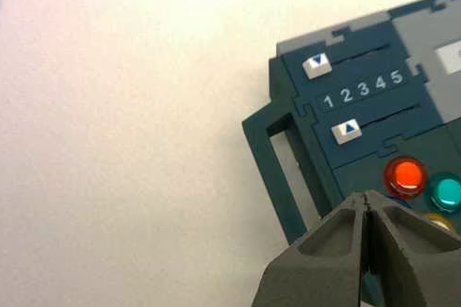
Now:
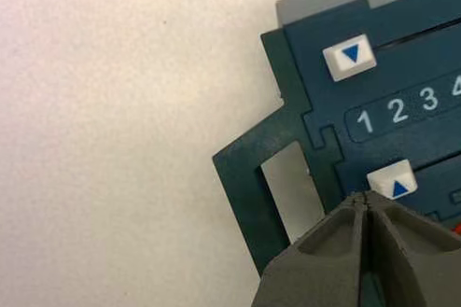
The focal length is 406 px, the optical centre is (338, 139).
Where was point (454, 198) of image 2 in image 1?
[386, 143]
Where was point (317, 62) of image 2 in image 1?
[300, 70]
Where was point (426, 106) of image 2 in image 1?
[362, 93]
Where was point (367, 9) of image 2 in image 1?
[325, 46]
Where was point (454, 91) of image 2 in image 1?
[377, 85]
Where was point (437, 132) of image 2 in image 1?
[370, 107]
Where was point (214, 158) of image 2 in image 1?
[242, 122]
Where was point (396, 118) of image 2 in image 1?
[346, 99]
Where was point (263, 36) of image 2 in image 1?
[269, 60]
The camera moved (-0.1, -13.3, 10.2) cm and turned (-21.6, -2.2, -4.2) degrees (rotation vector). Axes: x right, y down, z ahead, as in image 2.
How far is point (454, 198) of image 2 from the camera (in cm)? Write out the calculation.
In image 1: (386, 143)
Lens distortion: small
Without the rotation = (386, 143) rotated by (21.6, 2.2, 4.2) degrees = (411, -13)
Parallax in y = -13 − 198 = -211 px
Pixels from centre = -13 − 139 = -152 px
Depth = (focal length × move down − pixels from centre × move ahead) / parallax = (406 × (-13.3) − (-152) × 10.2) / (-211) = (-5399.8 − (-1550.4)) / (-211) = -3849.4 / (-211) = 18.2 cm
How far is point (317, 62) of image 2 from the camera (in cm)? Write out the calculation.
In image 1: (300, 70)
Lens distortion: small
Without the rotation = (300, 70) rotated by (21.6, 2.2, 4.2) degrees = (323, -109)
Parallax in y = -109 − 62 = -171 px
Pixels from centre = -109 − 139 = -248 px
Depth = (focal length × move down − pixels from centre × move ahead) / parallax = (406 × (-13.3) − (-248) × 10.2) / (-171) = (-5399.8 − (-2529.6)) / (-171) = -2870.2 / (-171) = 16.8 cm
